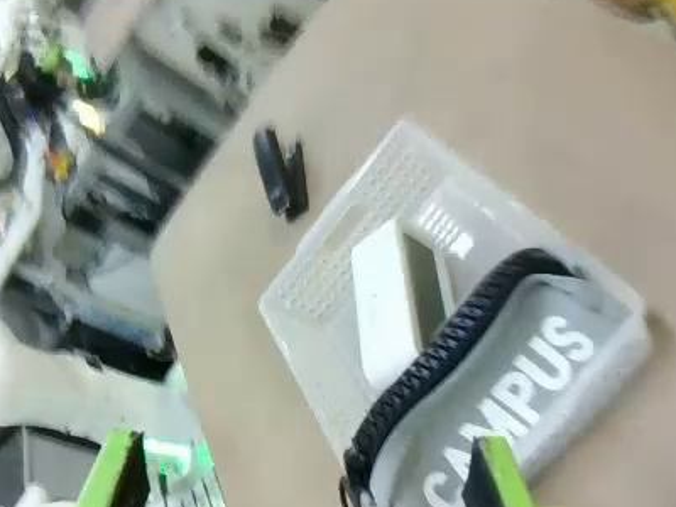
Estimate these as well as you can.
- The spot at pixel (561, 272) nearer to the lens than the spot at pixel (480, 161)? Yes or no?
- Yes
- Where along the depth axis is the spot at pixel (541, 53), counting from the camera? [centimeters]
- About 53.2 cm
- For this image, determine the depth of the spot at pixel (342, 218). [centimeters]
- About 54.1 cm
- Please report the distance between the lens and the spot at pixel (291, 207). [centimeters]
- About 69.8 cm
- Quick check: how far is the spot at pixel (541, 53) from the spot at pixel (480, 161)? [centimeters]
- About 12.1 cm
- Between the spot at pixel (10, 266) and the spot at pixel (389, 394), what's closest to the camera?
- The spot at pixel (389, 394)
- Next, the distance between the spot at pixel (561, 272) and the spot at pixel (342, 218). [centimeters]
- About 23.8 cm
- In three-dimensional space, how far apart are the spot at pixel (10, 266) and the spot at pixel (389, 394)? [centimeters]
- About 217.2 cm
